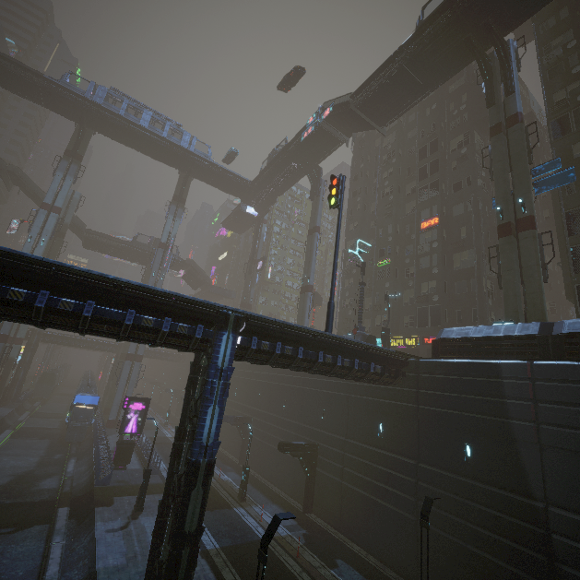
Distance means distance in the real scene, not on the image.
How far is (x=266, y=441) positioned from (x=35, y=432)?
3057cm

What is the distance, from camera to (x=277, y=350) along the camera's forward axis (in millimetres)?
14276

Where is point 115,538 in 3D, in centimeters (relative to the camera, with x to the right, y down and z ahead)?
(-958, 1362, 1616)

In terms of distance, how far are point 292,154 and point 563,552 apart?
148 ft

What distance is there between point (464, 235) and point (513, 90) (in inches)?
495

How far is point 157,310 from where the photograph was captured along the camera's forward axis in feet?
38.2

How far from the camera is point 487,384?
1545cm

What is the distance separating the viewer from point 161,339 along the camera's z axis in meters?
11.9

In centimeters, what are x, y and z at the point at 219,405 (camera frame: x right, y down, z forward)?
(-296, 485, 1242)

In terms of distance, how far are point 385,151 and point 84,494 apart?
50.4 metres

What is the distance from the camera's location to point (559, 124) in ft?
82.2

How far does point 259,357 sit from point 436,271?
24.0 metres

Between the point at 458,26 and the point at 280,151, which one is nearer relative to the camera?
the point at 458,26

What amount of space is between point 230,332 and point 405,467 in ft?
45.3

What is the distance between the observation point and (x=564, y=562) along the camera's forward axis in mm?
11630

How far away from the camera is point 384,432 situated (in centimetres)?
1982

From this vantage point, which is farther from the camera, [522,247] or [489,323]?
[489,323]

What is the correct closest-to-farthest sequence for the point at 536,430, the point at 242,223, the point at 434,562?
the point at 536,430 < the point at 434,562 < the point at 242,223

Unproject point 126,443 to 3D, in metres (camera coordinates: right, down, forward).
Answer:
(-14.74, 13.88, 26.56)

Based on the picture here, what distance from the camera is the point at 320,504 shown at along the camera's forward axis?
74.4 ft

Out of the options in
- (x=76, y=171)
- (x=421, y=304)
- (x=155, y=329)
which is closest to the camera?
(x=155, y=329)

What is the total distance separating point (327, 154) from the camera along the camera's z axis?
42605 millimetres
